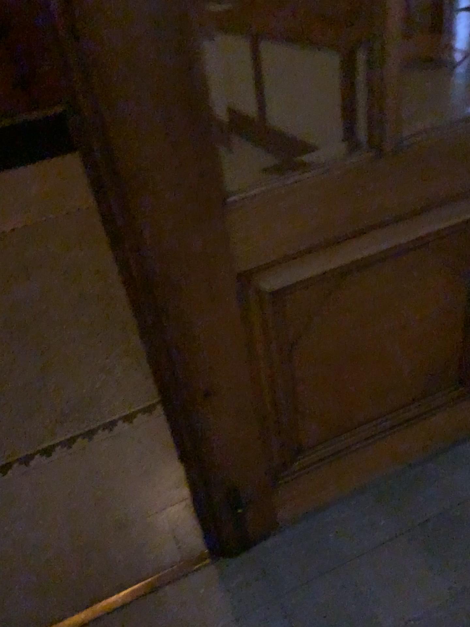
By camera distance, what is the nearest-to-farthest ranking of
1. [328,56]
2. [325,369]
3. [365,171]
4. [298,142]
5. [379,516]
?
[365,171], [325,369], [379,516], [328,56], [298,142]

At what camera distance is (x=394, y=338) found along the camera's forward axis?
1332mm

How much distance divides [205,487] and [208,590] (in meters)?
0.33

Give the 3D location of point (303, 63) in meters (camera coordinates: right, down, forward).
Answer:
(0.46, -1.59, 3.39)

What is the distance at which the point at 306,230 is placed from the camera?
1.05 m

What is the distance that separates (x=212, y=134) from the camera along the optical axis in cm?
88

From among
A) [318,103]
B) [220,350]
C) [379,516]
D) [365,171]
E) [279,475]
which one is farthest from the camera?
[318,103]

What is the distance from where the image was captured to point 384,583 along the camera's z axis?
138 cm

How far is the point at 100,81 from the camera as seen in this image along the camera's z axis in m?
0.76

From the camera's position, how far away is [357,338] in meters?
1.27

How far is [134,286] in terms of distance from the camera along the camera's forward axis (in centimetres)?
96

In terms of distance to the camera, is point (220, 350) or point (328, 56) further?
point (328, 56)

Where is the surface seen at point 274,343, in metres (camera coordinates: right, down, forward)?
(0.09, 0.08, 1.17)

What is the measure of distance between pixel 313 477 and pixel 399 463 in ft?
1.07

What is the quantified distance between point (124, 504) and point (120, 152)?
4.16 feet

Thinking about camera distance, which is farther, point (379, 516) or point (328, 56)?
point (328, 56)

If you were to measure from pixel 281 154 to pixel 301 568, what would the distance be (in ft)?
10.6

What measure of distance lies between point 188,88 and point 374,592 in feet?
4.27

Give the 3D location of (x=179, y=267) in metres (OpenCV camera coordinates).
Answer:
(-0.10, -0.07, 0.97)

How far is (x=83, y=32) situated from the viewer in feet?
2.37

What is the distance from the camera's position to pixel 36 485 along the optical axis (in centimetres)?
183

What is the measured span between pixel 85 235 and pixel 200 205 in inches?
110

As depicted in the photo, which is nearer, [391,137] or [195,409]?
[391,137]
